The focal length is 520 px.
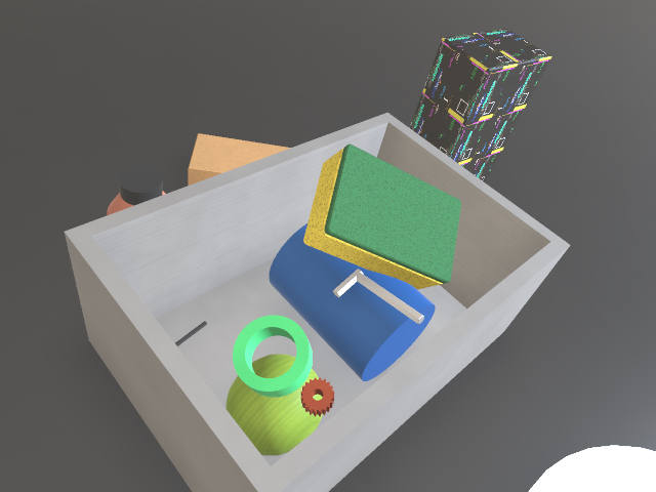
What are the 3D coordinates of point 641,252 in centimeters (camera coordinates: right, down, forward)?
(37.0, 0.8, 62.0)

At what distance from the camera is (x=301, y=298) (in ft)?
1.305

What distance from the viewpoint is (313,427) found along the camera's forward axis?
34.6 cm

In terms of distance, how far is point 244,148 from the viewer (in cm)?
55.8

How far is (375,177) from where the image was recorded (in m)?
0.363

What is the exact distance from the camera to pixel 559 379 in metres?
0.467

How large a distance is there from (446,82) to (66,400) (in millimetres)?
429

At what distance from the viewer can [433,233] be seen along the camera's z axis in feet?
1.238

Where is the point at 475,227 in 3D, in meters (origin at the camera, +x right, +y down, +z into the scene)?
(0.127, -0.016, 0.454)

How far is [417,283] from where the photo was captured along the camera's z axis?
0.390 metres

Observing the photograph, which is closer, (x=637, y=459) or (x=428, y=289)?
(x=637, y=459)

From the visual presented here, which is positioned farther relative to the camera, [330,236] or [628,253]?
[628,253]

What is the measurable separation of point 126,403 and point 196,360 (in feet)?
0.189

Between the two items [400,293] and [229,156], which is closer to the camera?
[400,293]

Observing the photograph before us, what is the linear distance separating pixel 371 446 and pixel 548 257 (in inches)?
7.47

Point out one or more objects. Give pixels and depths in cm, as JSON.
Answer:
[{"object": "sponge", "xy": [383, 219], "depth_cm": 35.8}, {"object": "hex key", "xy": [378, 292], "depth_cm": 36.2}, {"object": "box", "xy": [478, 95], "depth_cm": 49.1}]

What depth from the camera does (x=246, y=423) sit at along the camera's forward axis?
329 millimetres
